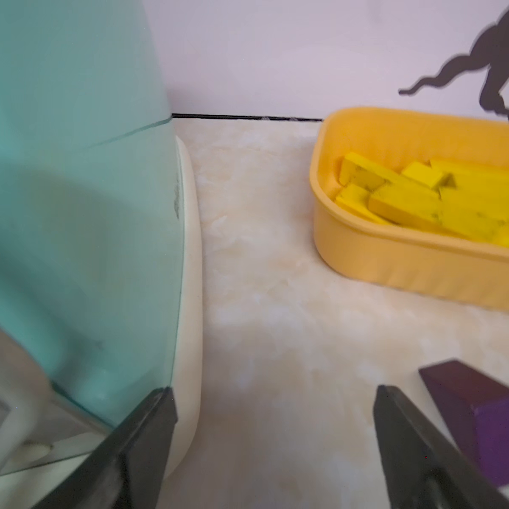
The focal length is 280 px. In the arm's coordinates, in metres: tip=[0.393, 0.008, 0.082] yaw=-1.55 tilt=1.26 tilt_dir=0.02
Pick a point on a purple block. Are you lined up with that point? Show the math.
Purple block: pixel (482, 409)
Spot straight below the gripper: (270, 455)
Error right in the picture ≈ 0.100 m
Error up in the picture ≈ 0.012 m
Picture right, in the arm's axes = (cos(yaw), sin(yaw)) = (cos(-1.55), sin(-1.55)) = (0.021, -1.000)
Picture up, in the arm's axes = (-sin(yaw), cos(yaw)) = (1.000, 0.021)
Move = error right × picture right + error up × picture up = 0.100 × (0.021, -1.000) + 0.012 × (1.000, 0.021) = (0.014, -0.100) m
Target = tip + move = (0.393, 0.008) + (0.014, -0.100) = (0.407, -0.092) m
Distance to move = √(0.014² + (-0.100)²) = 0.101 m
Lined up (within 0.02 m)? 0.101 ≥ 0.02, so no
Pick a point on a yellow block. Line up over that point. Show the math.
Yellow block: pixel (422, 174)
Spot straight below the gripper: (270, 455)
Error right in the picture ≈ 0.138 m
Error up in the picture ≈ 0.195 m
Picture right, in the arm's axes = (cos(yaw), sin(yaw)) = (cos(-1.55), sin(-1.55)) = (0.021, -1.000)
Picture up, in the arm's axes = (-sin(yaw), cos(yaw)) = (1.000, 0.021)
Move = error right × picture right + error up × picture up = 0.138 × (0.021, -1.000) + 0.195 × (1.000, 0.021) = (0.198, -0.134) m
Target = tip + move = (0.393, 0.008) + (0.198, -0.134) = (0.591, -0.126) m
Distance to move = √(0.198² + (-0.134)²) = 0.239 m
Lined up already (within 0.02 m)? 0.239 ≥ 0.02, so no
